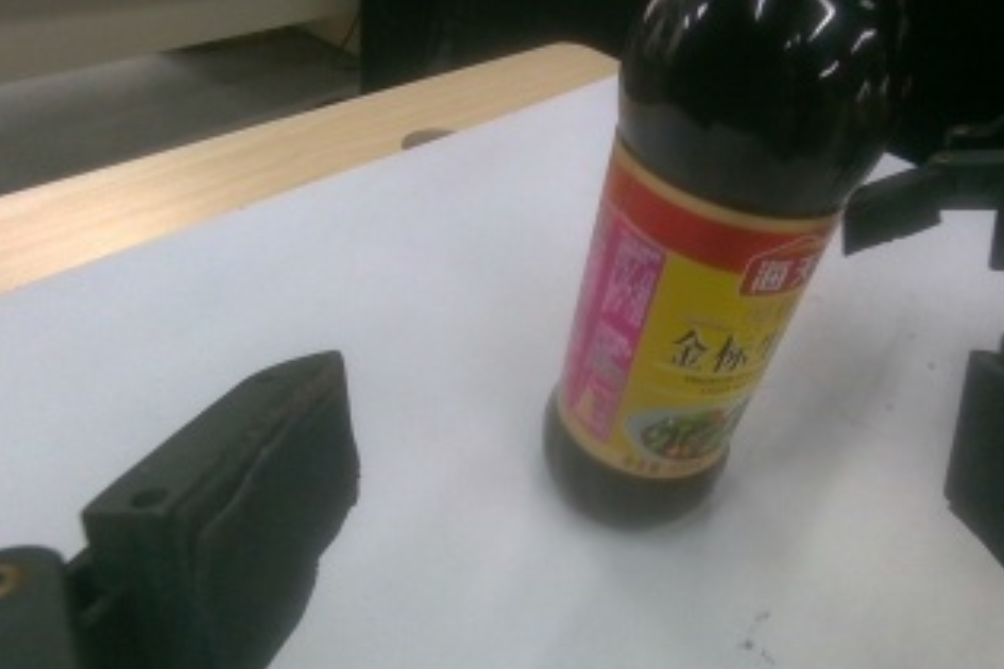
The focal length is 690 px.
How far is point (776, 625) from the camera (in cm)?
22.5
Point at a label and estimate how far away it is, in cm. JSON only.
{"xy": [699, 272], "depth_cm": 16.4}
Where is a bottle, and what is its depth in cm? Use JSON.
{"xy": [760, 62], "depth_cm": 13.4}
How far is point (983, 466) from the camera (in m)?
0.089
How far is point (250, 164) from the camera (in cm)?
40.1
